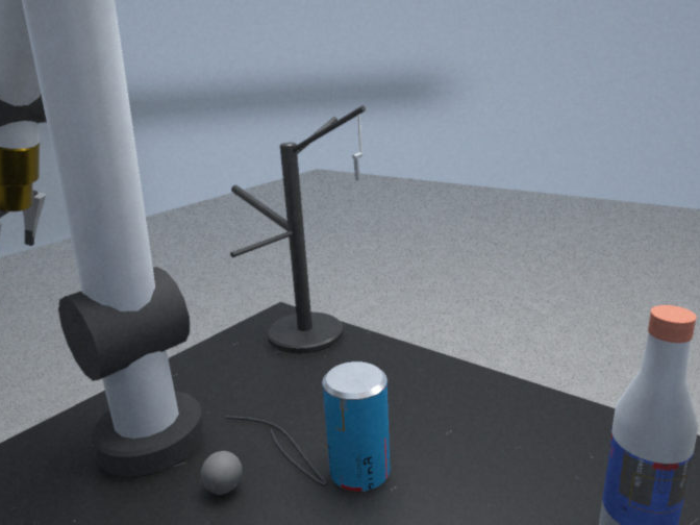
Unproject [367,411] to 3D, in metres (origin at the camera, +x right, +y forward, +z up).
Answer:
(0.017, 0.537, -0.147)

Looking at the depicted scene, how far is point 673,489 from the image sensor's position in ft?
1.450

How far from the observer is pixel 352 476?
564mm

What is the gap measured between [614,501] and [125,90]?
1.871 feet

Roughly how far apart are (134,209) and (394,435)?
1.278 ft

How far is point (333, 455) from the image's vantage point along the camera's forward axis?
56.9cm

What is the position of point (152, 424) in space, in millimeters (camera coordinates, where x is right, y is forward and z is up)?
(-225, 623, -185)

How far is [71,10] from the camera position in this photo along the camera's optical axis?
1.471ft

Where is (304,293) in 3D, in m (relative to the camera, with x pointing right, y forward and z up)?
(-0.072, 0.867, -0.049)

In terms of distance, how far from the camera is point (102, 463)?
61.7cm

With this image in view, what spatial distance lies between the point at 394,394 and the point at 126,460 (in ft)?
1.104

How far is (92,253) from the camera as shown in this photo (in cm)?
53.6

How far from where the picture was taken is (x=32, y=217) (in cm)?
89.2

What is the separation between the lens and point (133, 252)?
1.815 feet

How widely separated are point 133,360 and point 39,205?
446 mm

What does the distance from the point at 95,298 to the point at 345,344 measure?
1.353 feet

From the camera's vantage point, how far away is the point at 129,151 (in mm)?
523

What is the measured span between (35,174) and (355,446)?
619 millimetres
